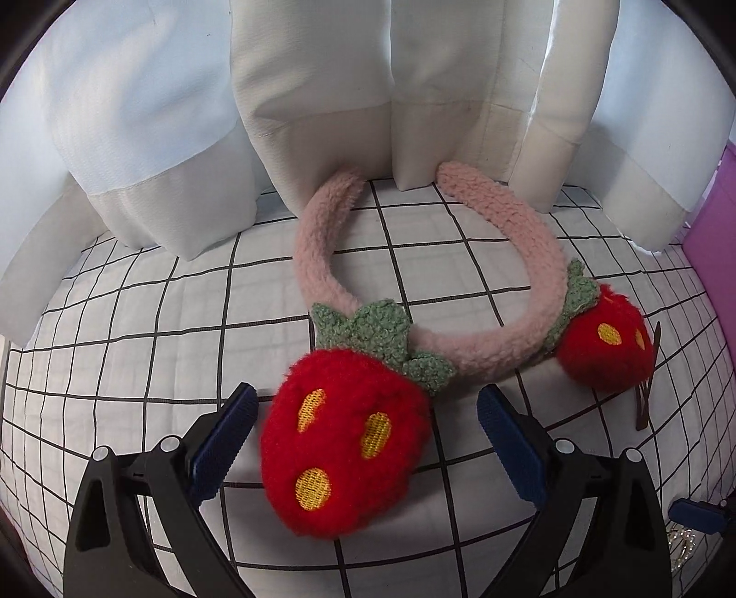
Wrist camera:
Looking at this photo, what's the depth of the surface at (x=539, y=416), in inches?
Around 4.3in.
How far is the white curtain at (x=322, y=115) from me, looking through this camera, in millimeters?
The camera is 127mm from the white curtain at (x=322, y=115).
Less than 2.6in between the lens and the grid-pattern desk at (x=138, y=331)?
No.
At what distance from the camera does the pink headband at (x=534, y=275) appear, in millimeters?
Looks like 137mm.
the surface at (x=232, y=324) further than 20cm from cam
No.
